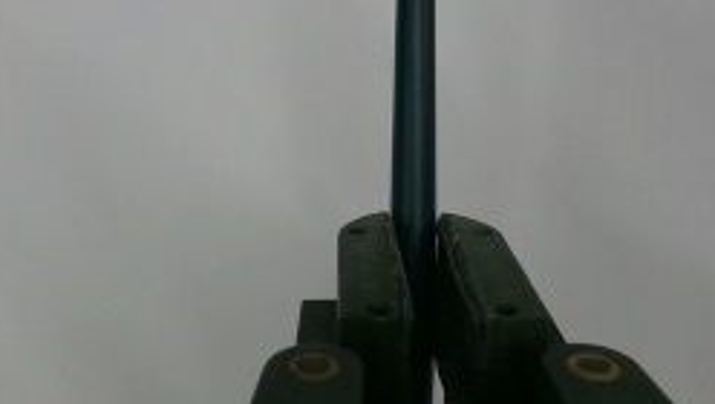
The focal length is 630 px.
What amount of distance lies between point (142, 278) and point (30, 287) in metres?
0.029

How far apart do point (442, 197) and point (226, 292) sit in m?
0.058

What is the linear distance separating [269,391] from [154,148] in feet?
0.366

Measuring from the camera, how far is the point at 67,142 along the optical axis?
16.4cm

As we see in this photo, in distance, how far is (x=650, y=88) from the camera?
6.22 inches

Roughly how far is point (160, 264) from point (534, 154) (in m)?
0.097

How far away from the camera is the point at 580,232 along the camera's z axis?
0.152 metres

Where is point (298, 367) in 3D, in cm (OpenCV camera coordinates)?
(-0.7, 1.8, 6.9)

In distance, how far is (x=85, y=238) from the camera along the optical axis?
6.24 inches

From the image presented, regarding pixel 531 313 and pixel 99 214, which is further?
pixel 99 214

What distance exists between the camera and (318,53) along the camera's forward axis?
0.540ft

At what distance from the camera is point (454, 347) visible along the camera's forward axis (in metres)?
0.082

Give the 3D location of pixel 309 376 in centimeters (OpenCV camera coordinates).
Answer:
(-0.5, 1.9, 6.7)

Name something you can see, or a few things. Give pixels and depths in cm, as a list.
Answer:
- thin dark stick [413, 56]: 8.8 cm

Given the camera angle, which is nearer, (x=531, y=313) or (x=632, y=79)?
(x=531, y=313)

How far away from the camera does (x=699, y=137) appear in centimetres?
15.5

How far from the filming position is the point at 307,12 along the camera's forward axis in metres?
0.167
